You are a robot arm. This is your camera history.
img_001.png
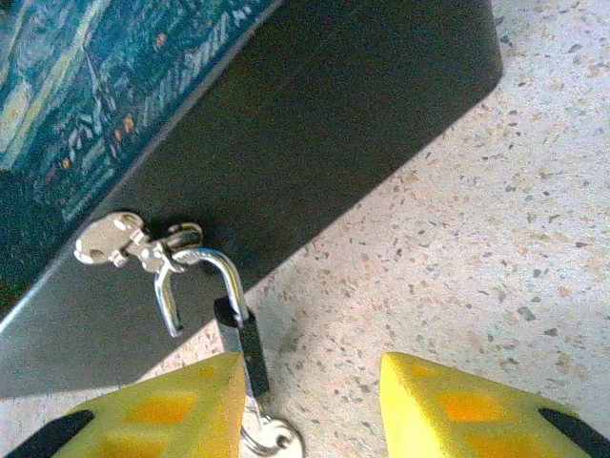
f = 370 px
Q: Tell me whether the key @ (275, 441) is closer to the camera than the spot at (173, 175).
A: No.
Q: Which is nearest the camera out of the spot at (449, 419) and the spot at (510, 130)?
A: The spot at (449, 419).
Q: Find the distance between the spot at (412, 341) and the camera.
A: Approximately 12.8 cm.
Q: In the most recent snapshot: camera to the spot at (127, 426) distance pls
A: Approximately 6.0 cm.
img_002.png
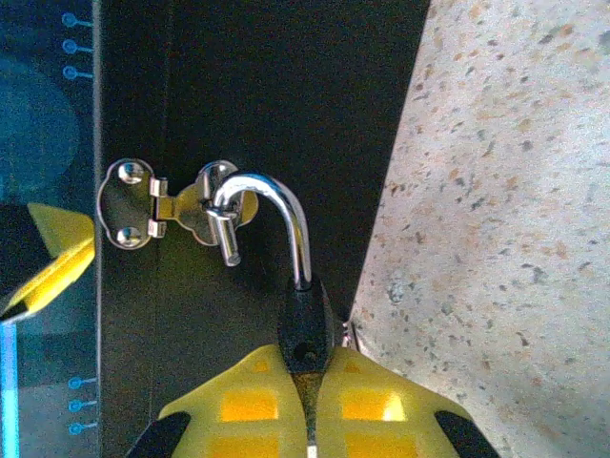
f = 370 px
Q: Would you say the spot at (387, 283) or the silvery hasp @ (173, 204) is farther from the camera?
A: The spot at (387, 283).
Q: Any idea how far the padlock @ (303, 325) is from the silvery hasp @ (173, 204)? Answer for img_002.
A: Approximately 4.5 cm.
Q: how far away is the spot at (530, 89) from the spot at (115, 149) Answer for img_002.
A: Approximately 9.6 cm.
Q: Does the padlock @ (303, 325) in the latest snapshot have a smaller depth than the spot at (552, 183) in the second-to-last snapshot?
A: Yes.
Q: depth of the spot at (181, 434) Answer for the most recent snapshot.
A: Approximately 5.8 cm.
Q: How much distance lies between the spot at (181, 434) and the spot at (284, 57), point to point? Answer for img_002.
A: Approximately 8.8 cm.
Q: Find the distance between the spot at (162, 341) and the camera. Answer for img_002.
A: Approximately 11.0 cm.
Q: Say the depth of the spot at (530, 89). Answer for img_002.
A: Approximately 8.2 cm.
